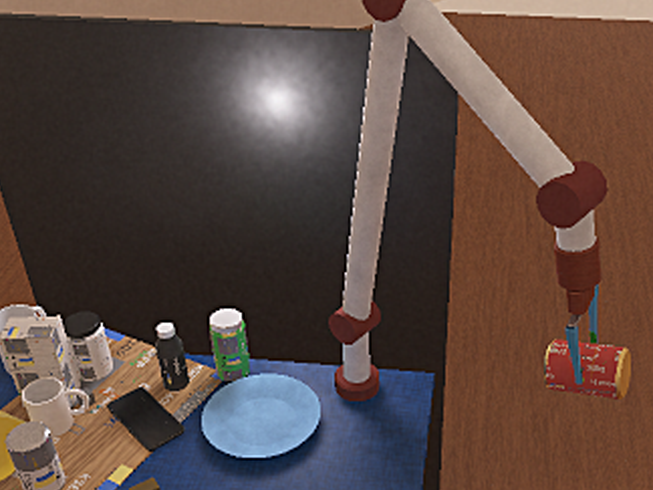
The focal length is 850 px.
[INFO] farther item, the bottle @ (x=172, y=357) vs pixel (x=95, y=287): Pixel (x=95, y=287)
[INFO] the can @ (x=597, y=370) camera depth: 1.15 meters
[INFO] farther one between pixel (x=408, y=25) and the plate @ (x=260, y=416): The plate @ (x=260, y=416)
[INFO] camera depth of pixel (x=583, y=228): 1.07 meters
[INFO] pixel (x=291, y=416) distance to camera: 1.55 meters
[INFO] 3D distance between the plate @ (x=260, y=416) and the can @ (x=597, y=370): 0.66 meters
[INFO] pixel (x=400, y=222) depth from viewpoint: 1.80 meters
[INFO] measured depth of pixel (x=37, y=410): 1.51 meters
